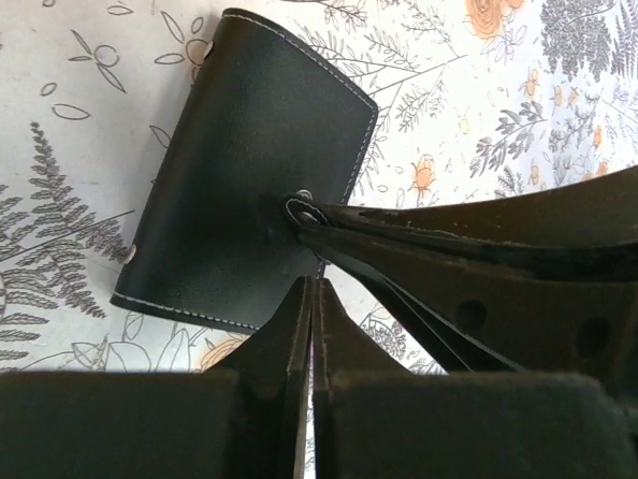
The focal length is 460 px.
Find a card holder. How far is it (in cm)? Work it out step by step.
Pixel: (275, 127)
Endpoints: (199, 323), (308, 45)
Span in pixels = sqrt((308 - 199)^2 + (323 - 45)^2) = 299 px
Physical span ≈ 10.8 cm
Distance = focal length * physical span / span in pixels = 460 * 10.8 / 299 = 16.6 cm
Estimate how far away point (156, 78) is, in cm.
15.2
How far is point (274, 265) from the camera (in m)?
0.173
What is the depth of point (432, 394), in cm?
3.3
